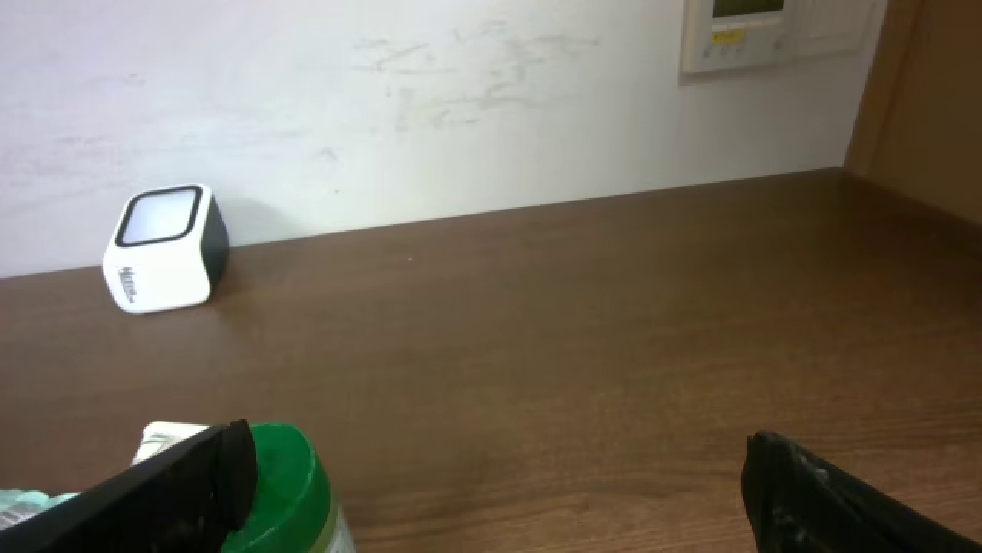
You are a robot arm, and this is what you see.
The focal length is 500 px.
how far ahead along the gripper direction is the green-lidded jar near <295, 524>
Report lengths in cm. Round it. 6
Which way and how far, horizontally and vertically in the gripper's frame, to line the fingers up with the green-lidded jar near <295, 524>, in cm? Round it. 7 left, 9 down
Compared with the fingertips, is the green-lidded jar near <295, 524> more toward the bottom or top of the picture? bottom
